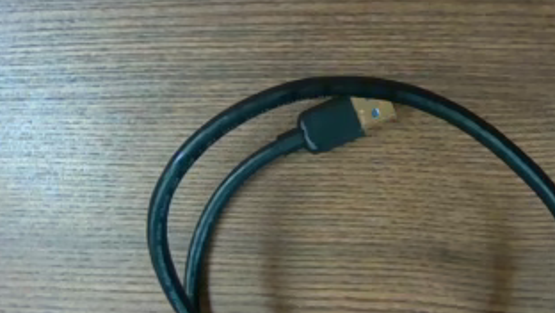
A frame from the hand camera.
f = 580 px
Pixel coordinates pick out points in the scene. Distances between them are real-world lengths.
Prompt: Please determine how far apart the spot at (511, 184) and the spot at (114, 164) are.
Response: around 14.1 centimetres

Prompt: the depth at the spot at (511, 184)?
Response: around 18.9 centimetres

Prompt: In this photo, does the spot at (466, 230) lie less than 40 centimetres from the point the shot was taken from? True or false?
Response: true

